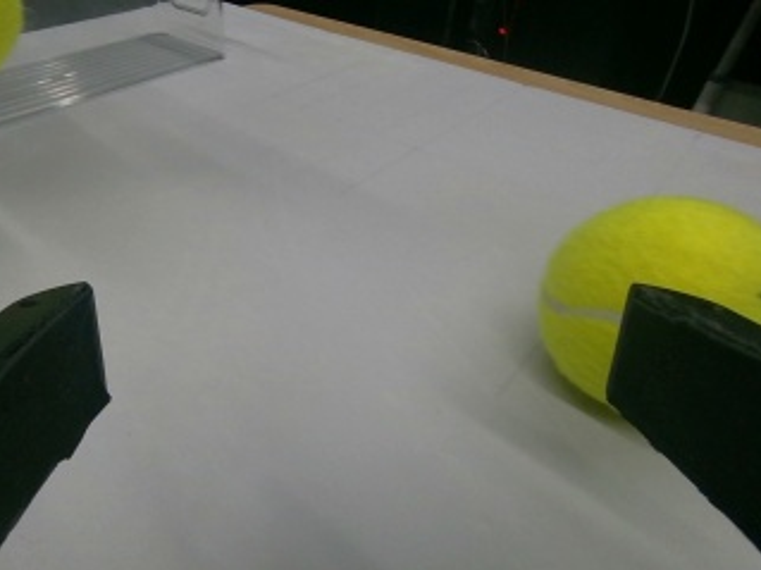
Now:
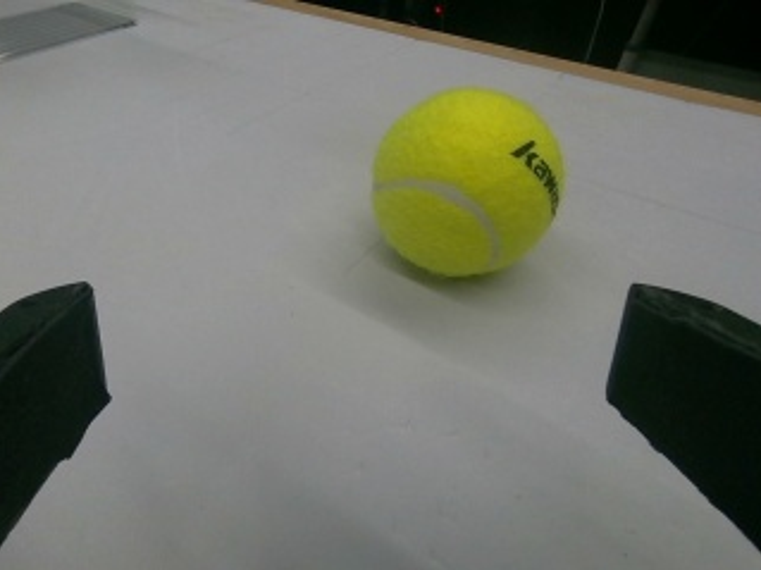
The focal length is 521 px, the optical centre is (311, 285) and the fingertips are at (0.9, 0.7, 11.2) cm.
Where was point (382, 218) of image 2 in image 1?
[561, 344]
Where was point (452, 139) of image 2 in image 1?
[679, 272]
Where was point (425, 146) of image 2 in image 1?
[640, 276]
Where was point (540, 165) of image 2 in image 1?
out of view
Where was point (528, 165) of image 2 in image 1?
out of view
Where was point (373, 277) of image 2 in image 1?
[532, 403]
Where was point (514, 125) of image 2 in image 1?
out of view
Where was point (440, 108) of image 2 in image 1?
[656, 226]
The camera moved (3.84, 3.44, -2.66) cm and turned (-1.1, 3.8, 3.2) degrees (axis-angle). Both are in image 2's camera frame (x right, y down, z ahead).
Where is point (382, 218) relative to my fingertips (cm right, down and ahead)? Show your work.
Match in image 1: (561, 344)
Lens distortion: small
With the camera's turn undone = (561, 344) rotated by (1.1, -3.8, -3.2) degrees = (522, 320)
Shift in x = 522 − 382 = 140 px
Pixels from centre = 522 − 311 = 211 px
Depth = (focal length × move right − pixels from centre × move ahead) / shift = (521 × 3.84 − 211 × (-2.66)) / 140 = (2000.64 − (-561.26)) / 140 = 2561.9 / 140 = 18.3 cm
Right of the camera = (x − centre x) × depth / focal length = (382 − 311) × 18.3 / 521 = 2.5 cm
Down from the camera = (y − centre y) × depth / focal length = (218 − 285) × 18.3 / 521 = -2.4 cm
From the fingertips = (right, down, depth) − fingertips = (2.5, -2.4, 18.3) − (0.9, 0.7, 11.2) = (1.6, -3.1, 7.1) cm
Between the fingers? no
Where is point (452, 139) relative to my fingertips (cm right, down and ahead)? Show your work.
Match in image 1: (679, 272)
Lens distortion: small
With the camera's turn undone = (679, 272) rotated by (1.1, -3.8, -3.2) degrees = (628, 244)
Shift in x = 628 − 452 = 176 px
Pixels from centre = 628 − 311 = 317 px
Depth = (focal length × move right − pixels from centre × move ahead) / shift = (521 × 3.84 − 317 × (-2.66)) / 176 = (2000.64 − (-843.22)) / 176 = 2843.86 / 176 = 16.2 cm
Right of the camera = (x − centre x) × depth / focal length = (452 − 311) × 16.2 / 521 = 4.4 cm
Down from the camera = (y − centre y) × depth / focal length = (139 − 285) × 16.2 / 521 = -4.5 cm
From the fingertips = (right, down, depth) − fingertips = (4.4, -4.5, 16.2) − (0.9, 0.7, 11.2) = (3.5, -5.2, 5.0) cm
Between the fingers? no
